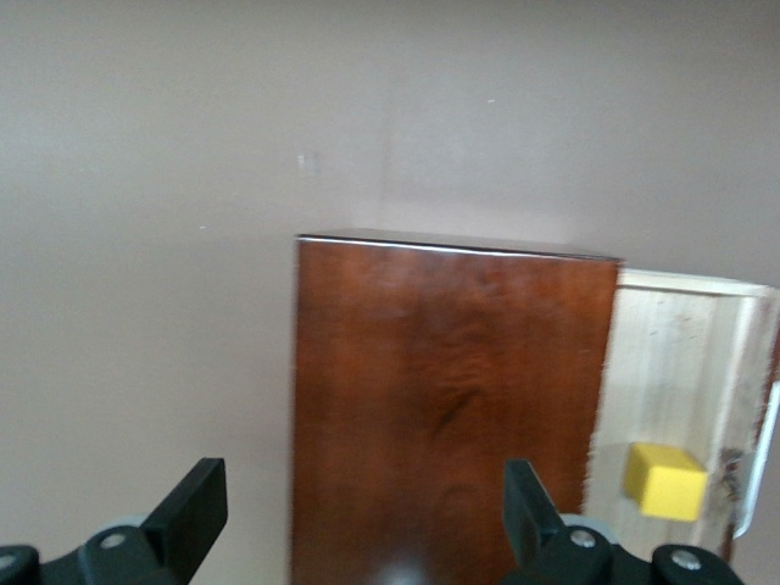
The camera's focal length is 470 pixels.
### how much up/down does the arm need to go, in the tool frame, to face the block at pixel <667, 482> straight on
Down: 12.6 cm.

### What lateral offset separates the block at pixel <667, 482> from the gripper's fingertips?
Right: 25.7 cm.

### Measure the gap from the fingertips to the drawer at pixel <664, 367>.
42.5 cm.

### State the lateral offset of the box at pixel <451, 367> with respect to the gripper tips.
Right: 5.7 cm.

### Distance the end effector must still advance to draw even with the box at pixel <451, 367>?
22.4 cm.

### Question for the scene: gripper goes 58 cm ahead in its facing direction — is the block at pixel <667, 482> still beyond it? True or false?
False.

